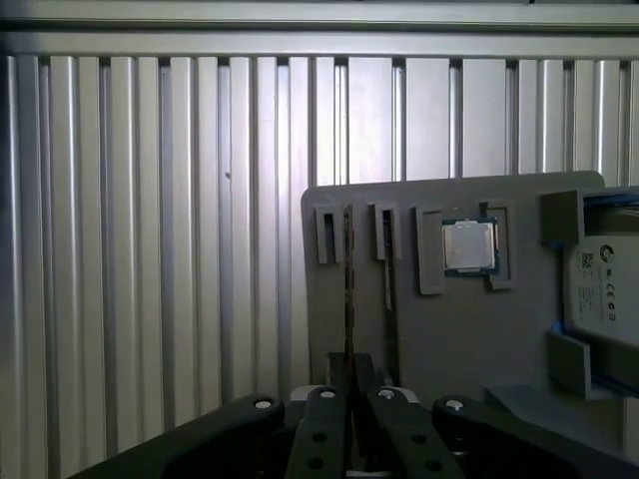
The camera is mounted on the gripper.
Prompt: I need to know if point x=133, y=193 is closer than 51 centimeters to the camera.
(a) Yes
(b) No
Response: (a) Yes

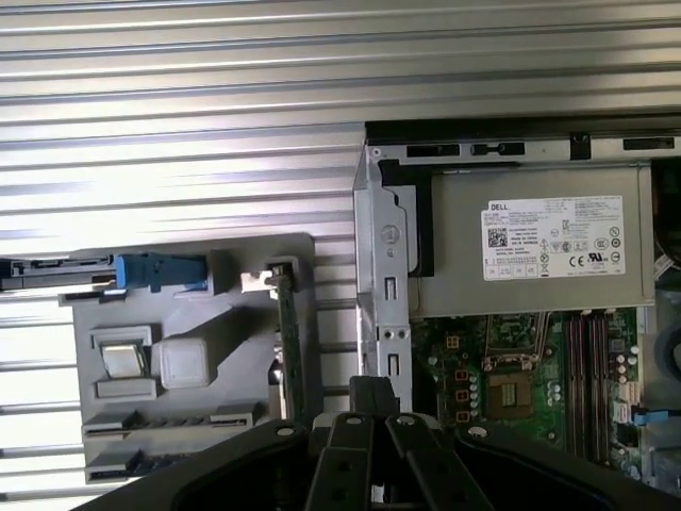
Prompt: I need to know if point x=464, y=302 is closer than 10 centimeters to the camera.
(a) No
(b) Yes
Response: (a) No

